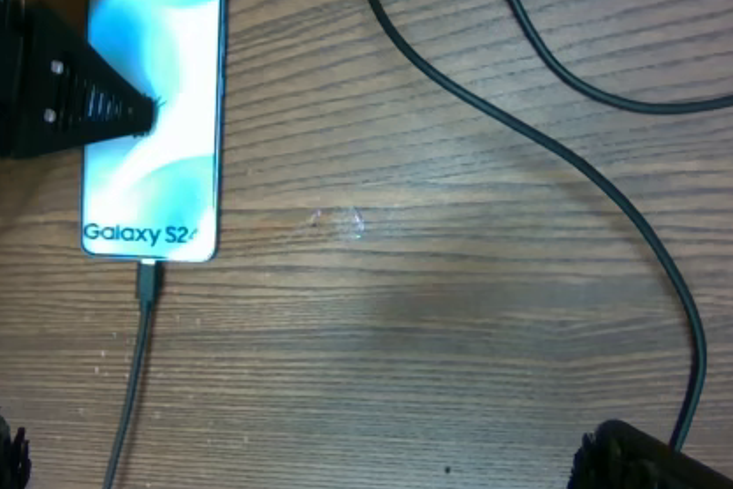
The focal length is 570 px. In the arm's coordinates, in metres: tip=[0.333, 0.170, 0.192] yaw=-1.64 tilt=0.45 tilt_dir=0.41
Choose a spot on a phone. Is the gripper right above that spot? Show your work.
Phone: pixel (157, 4)
Spot straight below the gripper: (402, 294)
Error right in the picture ≈ -0.132 m
Error up in the picture ≈ 0.154 m
Picture right, in the arm's axes = (cos(yaw), sin(yaw)) = (cos(-1.64), sin(-1.64)) = (-0.069, -0.998)
Picture up, in the arm's axes = (-sin(yaw), cos(yaw)) = (0.998, -0.069)
Move = error right × picture right + error up × picture up = -0.132 × (-0.069, -0.998) + 0.154 × (0.998, -0.069) = (0.163, 0.121) m
Goal = tip + move = (0.333, 0.170) + (0.163, 0.121) = (0.496, 0.291) m
Distance to move = √(0.163² + 0.121²) = 0.203 m
Lined up (within 0.02 m)? 0.203 ≥ 0.02, so no
